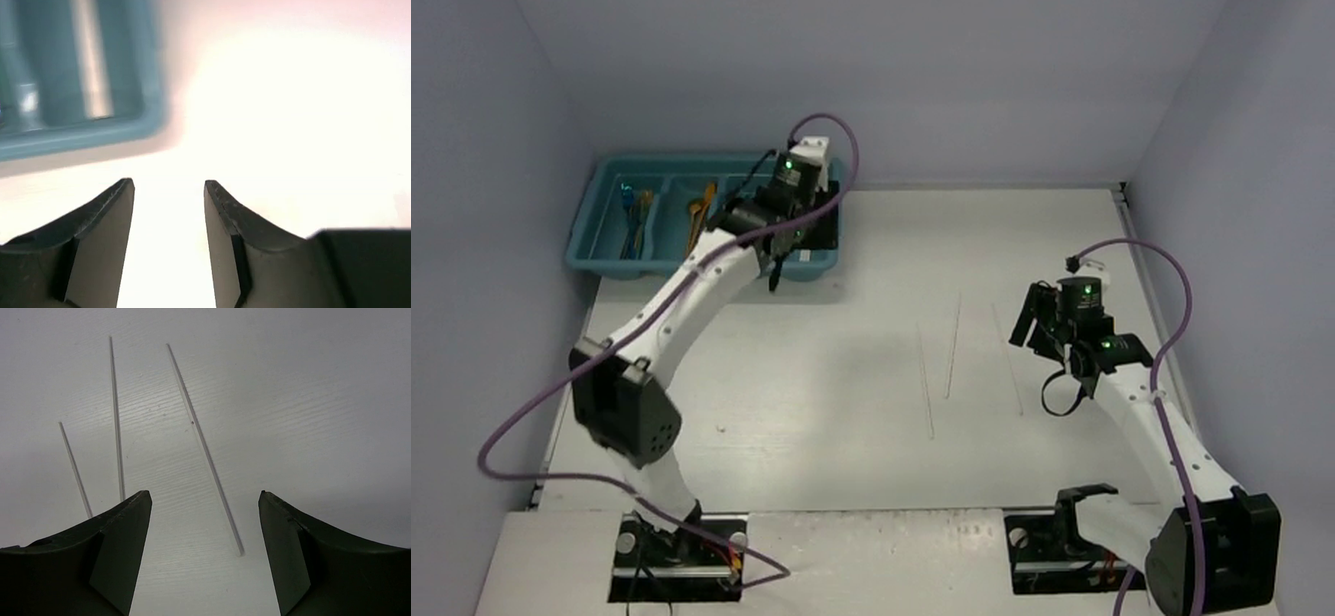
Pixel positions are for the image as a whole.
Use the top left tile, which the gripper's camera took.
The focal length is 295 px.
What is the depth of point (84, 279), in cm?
7.7
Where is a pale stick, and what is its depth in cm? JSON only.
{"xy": [88, 56], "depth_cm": 33.7}
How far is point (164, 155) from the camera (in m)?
0.37
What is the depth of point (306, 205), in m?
0.39
